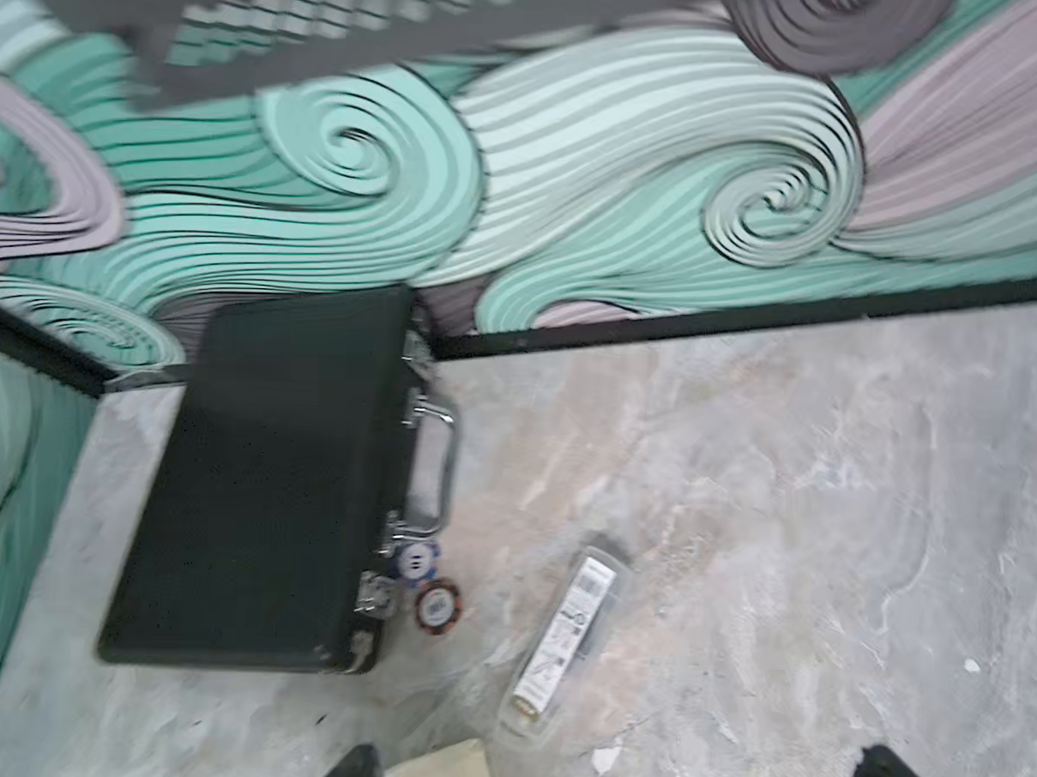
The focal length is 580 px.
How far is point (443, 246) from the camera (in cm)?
49.5
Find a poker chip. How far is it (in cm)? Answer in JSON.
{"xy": [441, 597], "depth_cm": 46.4}
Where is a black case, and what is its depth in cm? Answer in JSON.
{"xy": [269, 529], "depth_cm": 44.2}
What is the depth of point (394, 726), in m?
0.43
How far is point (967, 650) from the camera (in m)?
0.39
